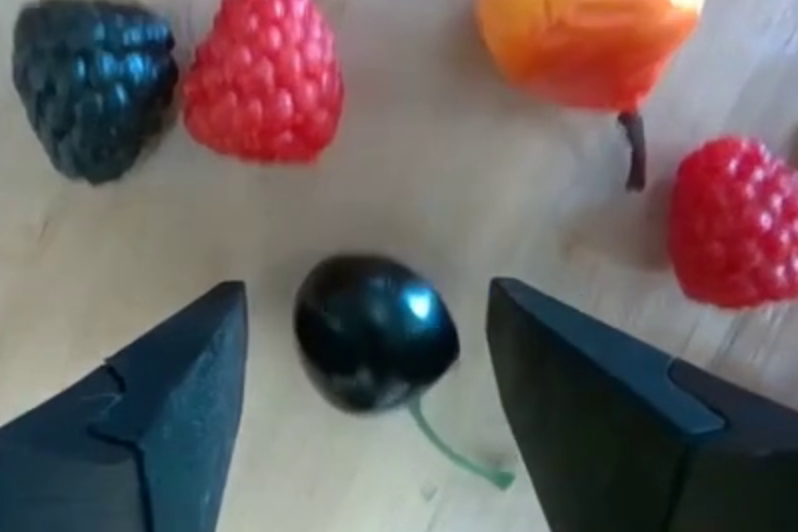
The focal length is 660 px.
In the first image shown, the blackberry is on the left.
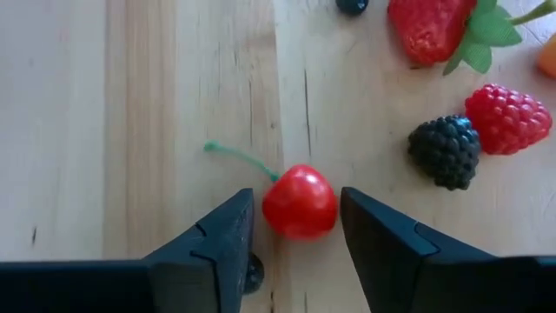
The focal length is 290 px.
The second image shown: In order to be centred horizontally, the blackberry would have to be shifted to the left.
